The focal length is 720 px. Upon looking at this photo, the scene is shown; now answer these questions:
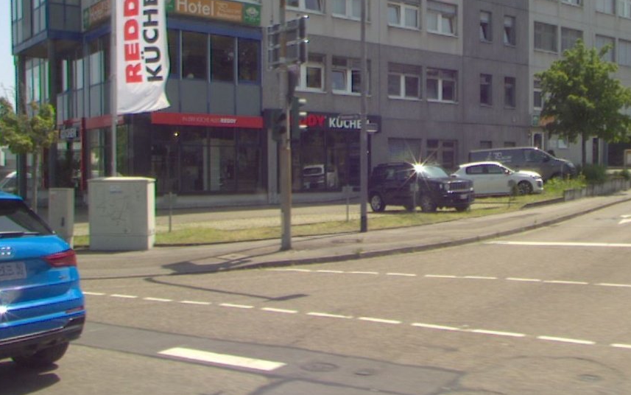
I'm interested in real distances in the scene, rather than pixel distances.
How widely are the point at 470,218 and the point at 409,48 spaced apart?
1614cm

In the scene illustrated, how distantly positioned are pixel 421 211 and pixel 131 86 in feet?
36.5

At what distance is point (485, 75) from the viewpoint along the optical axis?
39374 millimetres

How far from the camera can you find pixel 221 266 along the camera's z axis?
14.2 m

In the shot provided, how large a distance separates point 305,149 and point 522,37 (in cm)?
1633

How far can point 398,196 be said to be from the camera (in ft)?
80.3

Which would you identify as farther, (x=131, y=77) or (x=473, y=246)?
(x=131, y=77)

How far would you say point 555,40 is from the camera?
43016 mm

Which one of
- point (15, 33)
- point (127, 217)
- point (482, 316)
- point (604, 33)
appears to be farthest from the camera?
point (604, 33)

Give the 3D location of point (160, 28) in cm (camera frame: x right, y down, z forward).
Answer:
(-370, -393, 1774)

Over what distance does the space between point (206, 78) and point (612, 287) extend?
28.6 meters

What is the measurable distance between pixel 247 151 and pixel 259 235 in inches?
636

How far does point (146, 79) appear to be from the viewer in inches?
712

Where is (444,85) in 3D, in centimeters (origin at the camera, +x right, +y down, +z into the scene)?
(686, -571, 3772)

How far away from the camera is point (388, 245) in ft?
53.2

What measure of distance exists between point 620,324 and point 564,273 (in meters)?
4.28

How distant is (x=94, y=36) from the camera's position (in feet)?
103

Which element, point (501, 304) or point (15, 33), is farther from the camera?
point (15, 33)

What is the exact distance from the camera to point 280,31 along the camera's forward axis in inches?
627

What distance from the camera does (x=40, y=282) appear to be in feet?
17.5

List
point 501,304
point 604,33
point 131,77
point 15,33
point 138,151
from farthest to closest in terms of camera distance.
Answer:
point 604,33 → point 15,33 → point 138,151 → point 131,77 → point 501,304

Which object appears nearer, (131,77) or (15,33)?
(131,77)

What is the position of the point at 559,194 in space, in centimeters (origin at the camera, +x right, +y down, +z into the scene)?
(988, -9, 2859)
